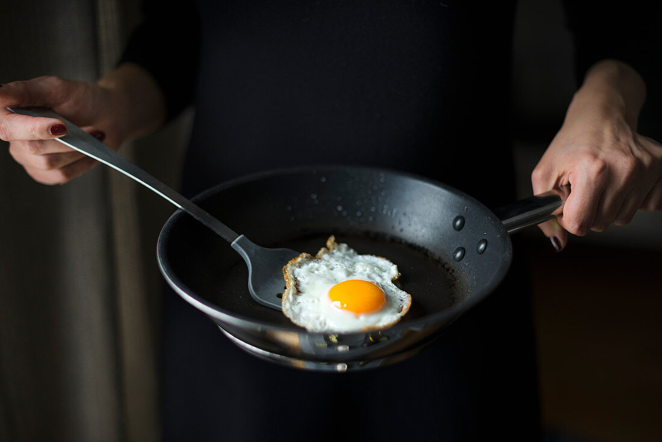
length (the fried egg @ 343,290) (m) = 0.087
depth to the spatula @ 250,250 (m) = 0.516
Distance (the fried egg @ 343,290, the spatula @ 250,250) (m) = 0.071
